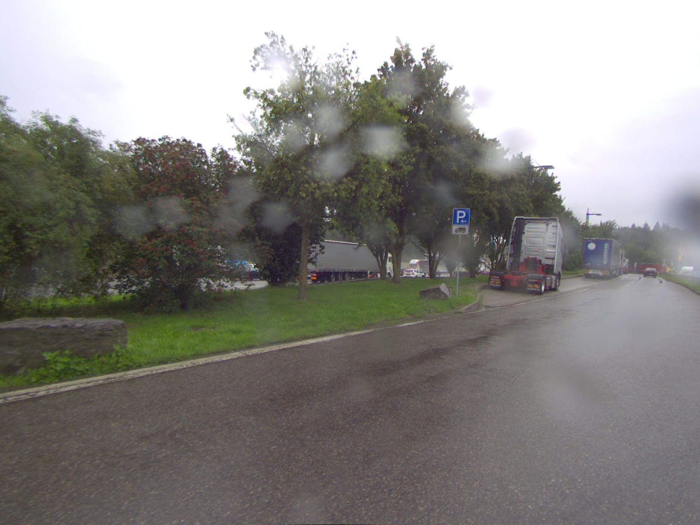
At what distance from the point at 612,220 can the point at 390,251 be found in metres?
34.9

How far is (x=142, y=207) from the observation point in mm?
10115

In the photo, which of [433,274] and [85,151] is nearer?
[85,151]

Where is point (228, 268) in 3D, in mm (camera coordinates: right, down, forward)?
(-3137, 160, 11006)

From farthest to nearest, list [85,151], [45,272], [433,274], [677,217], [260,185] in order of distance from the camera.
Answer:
[677,217]
[433,274]
[260,185]
[85,151]
[45,272]

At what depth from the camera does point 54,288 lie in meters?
8.09

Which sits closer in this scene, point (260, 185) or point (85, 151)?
point (85, 151)

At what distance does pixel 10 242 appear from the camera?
687 cm

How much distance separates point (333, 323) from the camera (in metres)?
9.17

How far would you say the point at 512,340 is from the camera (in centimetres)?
806

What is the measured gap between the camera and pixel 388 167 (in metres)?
11.8

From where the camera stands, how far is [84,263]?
27.6 ft

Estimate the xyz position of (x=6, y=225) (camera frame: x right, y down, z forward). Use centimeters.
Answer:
(-600, -62, 730)

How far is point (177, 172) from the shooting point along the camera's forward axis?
1012cm

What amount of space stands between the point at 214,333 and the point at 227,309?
3.13m

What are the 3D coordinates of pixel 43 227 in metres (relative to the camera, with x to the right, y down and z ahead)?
(-5.50, -0.60, 7.53)

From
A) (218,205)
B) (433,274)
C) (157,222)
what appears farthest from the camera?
(433,274)

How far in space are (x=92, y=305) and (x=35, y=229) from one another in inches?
142

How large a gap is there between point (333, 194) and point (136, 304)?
567 cm

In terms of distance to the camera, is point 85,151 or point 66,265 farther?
point 85,151

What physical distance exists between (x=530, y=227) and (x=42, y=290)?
23.4 m

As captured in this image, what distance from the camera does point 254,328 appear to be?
26.0 feet

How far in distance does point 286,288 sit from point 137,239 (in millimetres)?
6261
